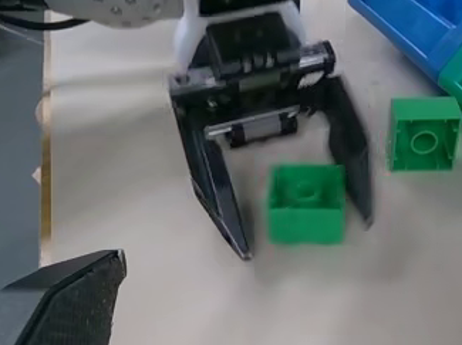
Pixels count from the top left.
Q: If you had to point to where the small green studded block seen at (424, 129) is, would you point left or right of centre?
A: Right
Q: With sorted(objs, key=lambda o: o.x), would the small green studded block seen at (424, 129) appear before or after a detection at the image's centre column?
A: After
